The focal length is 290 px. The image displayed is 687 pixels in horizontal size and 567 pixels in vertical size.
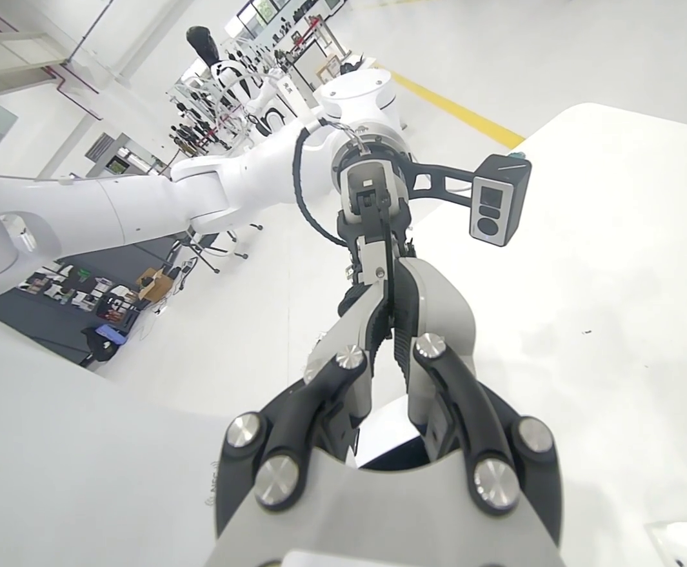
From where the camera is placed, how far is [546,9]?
6.710 ft

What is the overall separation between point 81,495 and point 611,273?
0.656 metres

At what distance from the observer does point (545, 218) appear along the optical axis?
0.516 m

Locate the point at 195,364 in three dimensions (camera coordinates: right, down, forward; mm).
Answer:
(-1271, 715, 2816)

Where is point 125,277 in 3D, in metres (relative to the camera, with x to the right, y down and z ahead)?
(-3.006, -0.103, 4.649)

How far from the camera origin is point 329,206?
2.774m

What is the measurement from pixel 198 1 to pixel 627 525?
326.16 inches

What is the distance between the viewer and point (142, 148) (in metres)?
6.490

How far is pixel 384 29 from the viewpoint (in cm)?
456.0

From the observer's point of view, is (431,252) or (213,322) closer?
(431,252)

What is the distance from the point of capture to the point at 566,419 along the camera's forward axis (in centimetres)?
35.3

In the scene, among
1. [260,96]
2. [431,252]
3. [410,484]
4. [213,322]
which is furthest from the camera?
[213,322]

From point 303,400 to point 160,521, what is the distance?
0.289 m

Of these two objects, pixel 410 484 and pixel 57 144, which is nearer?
pixel 410 484

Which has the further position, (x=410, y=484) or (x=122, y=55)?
(x=122, y=55)

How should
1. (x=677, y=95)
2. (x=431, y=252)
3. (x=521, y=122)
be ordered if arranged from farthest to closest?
(x=521, y=122), (x=677, y=95), (x=431, y=252)

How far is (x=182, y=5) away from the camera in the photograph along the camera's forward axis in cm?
581.2

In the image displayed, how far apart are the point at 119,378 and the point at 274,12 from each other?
22.143 ft

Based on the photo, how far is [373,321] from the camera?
10.9 cm

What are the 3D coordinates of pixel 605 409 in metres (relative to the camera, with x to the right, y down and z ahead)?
(0.344, 0.166, 0.330)

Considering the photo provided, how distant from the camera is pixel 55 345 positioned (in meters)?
4.350

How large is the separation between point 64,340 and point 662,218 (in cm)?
575.5

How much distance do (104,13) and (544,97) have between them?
7609 mm
